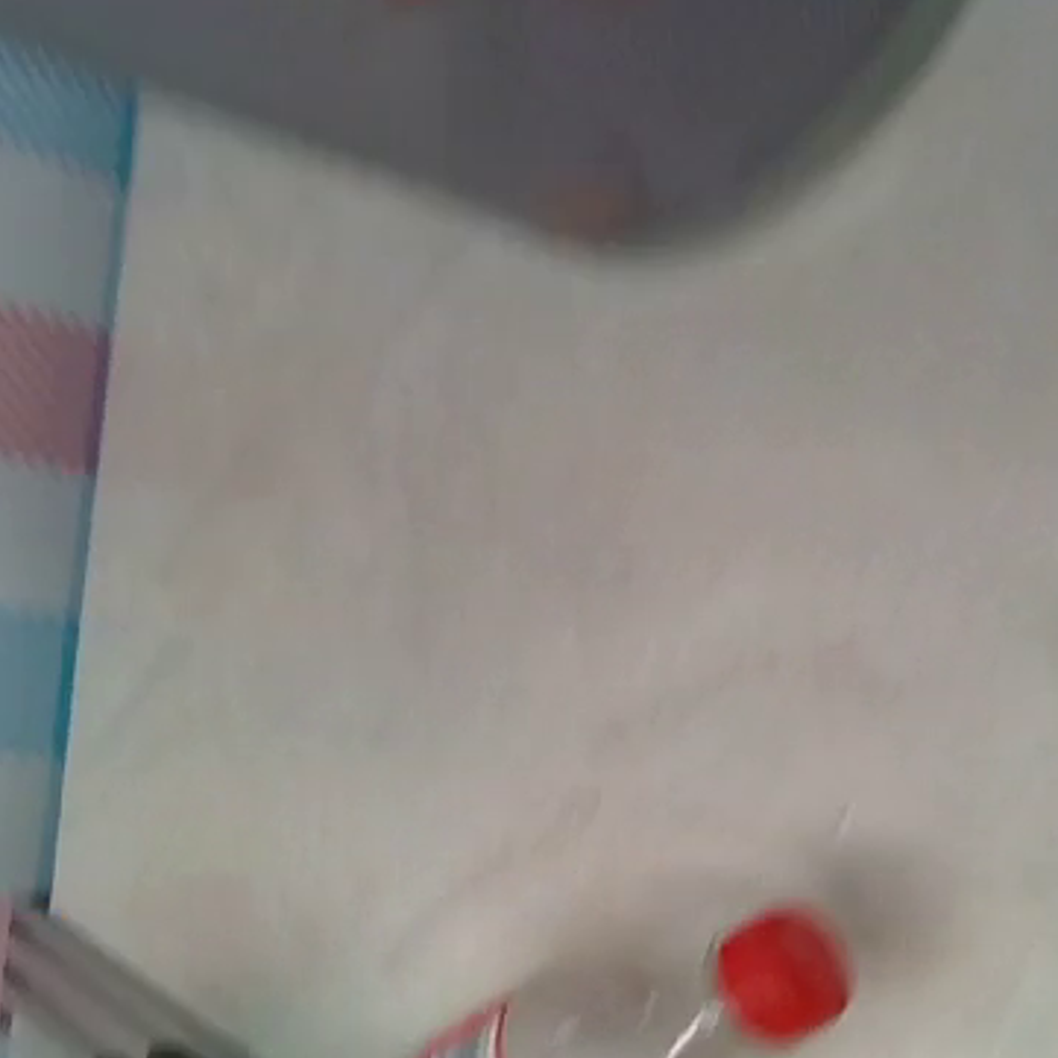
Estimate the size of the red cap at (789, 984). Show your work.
Physical span ≈ 2.9 cm
Opposite edges: (750, 918), (816, 1029)
Apparent span = sqrt((816 - 750)^2 + (1029 - 918)^2) = 129 px
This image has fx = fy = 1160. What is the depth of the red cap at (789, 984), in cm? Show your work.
Depth = focal length * physical span / apparent span = 1160 * 2.9 / 129 = 26.1 cm
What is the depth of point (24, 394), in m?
0.67
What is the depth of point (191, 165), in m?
0.59
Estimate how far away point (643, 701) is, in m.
0.35
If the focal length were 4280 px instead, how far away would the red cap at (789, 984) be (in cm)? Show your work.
Depth = focal length * physical span / apparent span = 4280 * 2.9 / 129 = 96.2 cm
